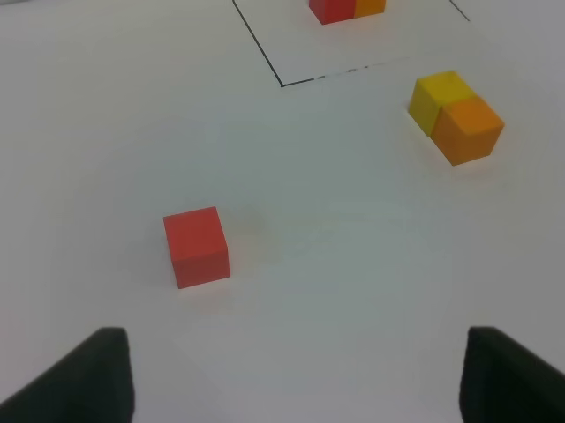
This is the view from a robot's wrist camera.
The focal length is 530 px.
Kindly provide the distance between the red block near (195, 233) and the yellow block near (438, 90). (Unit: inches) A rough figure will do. 10 inches.
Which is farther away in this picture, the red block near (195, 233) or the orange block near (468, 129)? The orange block.
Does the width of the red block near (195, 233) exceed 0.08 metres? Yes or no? No.
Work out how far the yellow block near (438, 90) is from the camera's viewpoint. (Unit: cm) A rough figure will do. 48 centimetres.
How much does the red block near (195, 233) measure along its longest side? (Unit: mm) 55 millimetres.
